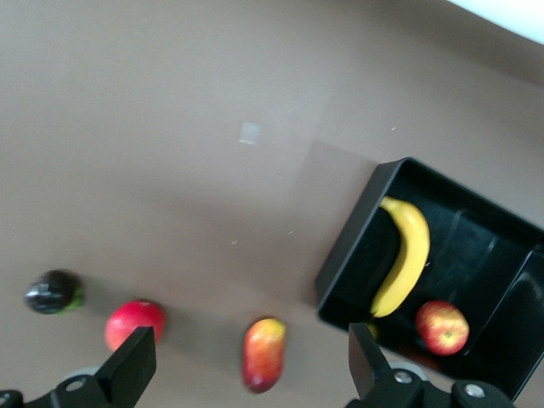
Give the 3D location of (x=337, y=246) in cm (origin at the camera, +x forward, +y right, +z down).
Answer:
(49.8, 9.4, 5.8)

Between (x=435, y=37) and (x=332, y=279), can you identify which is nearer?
(x=332, y=279)

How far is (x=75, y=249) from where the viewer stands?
502 millimetres

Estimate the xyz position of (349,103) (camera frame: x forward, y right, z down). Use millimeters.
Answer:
(484, 111, -154)

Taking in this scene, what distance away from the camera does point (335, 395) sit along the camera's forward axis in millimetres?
562

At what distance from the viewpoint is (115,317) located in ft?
1.536

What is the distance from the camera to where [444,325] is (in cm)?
48.3

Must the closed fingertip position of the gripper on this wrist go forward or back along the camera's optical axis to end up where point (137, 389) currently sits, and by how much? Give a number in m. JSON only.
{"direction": "back", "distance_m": 0.033}

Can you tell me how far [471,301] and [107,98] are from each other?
25.71 inches

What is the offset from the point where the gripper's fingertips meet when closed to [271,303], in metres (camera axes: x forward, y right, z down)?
(0.365, 0.005, 0.092)

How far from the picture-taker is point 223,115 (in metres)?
0.479

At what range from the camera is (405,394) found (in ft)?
0.314

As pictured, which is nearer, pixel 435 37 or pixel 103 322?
pixel 435 37

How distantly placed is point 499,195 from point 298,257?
333mm

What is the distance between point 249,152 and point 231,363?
0.346 metres

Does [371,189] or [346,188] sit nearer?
[371,189]

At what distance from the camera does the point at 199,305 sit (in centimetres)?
52.5

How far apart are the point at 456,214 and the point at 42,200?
0.639 m

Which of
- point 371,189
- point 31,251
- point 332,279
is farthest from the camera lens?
point 31,251

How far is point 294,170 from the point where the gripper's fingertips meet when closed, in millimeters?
355

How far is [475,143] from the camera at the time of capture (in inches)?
19.74

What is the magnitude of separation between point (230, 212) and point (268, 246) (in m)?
0.079

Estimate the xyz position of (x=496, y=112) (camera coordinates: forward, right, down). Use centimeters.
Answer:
(49.4, 33.7, -14.4)

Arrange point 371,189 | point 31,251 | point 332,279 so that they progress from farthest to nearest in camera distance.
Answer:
1. point 31,251
2. point 371,189
3. point 332,279

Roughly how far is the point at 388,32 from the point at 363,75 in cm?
6.8

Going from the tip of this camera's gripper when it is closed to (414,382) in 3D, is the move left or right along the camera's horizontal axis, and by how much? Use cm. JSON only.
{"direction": "right", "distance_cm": 5.4}

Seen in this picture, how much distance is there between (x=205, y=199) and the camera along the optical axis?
49.8 centimetres
